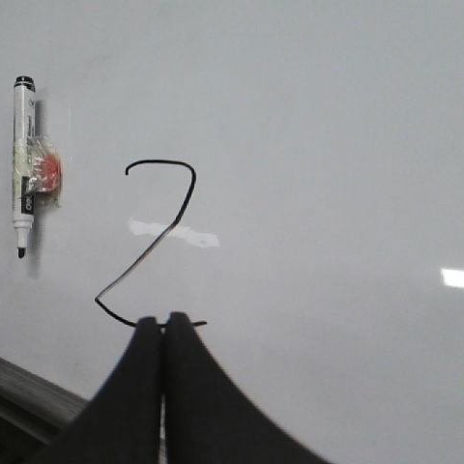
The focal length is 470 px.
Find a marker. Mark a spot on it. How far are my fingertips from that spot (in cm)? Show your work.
Where the fingertips would meet: at (167, 350), depth ≈ 11.7 cm
Marker: at (23, 84), depth ≈ 35.8 cm
Forward = object depth - fingertip depth = 35.8 - 11.7 = 24.1 cm
Right of the fingertips ≈ -10.6 cm
Down from the fingertips ≈ -13.5 cm
Distance = √(forward² + right² + down²) = √(24.1² + (-10.6)² + (-13.5)²) = 29.6 cm
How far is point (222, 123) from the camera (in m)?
0.284
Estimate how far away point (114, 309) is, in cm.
31.0
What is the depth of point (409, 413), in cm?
21.3
